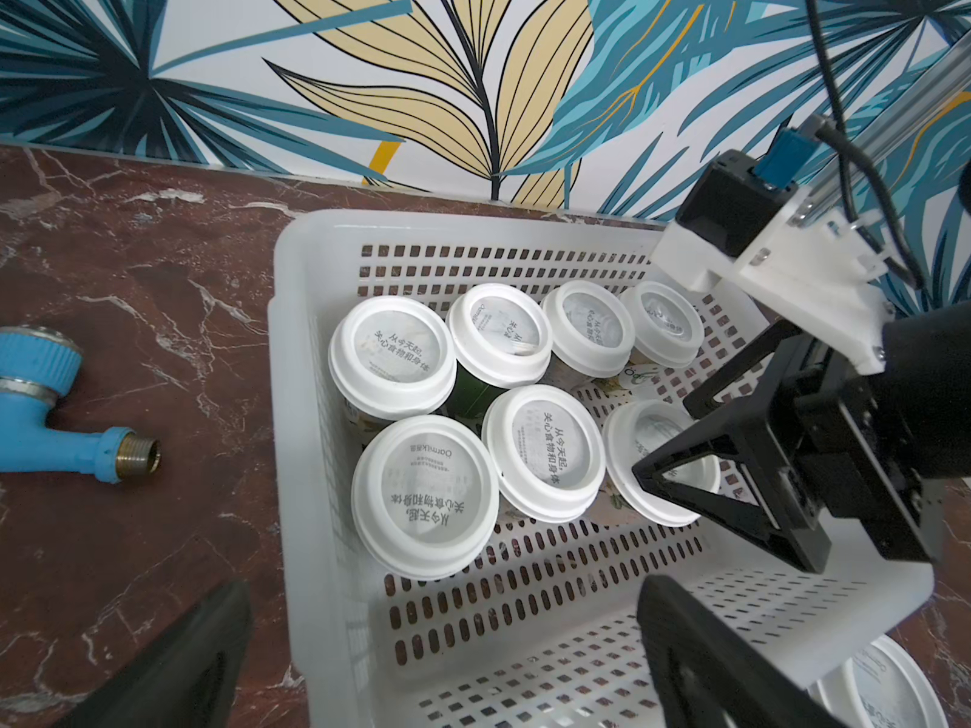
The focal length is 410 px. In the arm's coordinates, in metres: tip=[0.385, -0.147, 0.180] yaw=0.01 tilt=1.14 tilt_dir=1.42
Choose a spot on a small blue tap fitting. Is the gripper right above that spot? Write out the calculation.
Small blue tap fitting: at (11, 417)
Spot straight below the gripper: (345, 645)
Error right in the image ≈ -0.183 m
Error up in the image ≈ 0.086 m
Image right, in the arm's axes = (cos(yaw), sin(yaw)) = (cos(0.01), sin(0.01)) = (1.000, 0.010)
Image up, in the arm's axes = (-sin(yaw), cos(yaw)) = (-0.010, 1.000)
Move = error right * image right + error up * image up = -0.183 * (1.000, 0.010) + 0.086 * (-0.010, 1.000) = (-0.184, 0.084) m
Target = tip + move = (0.385, -0.147) + (-0.184, 0.084) = (0.201, -0.063) m
Length of the move = sqrt((-0.184)^2 + 0.084^2) = 0.202 m
Lined up (within 0.02 m)? 0.202 >= 0.02, so no
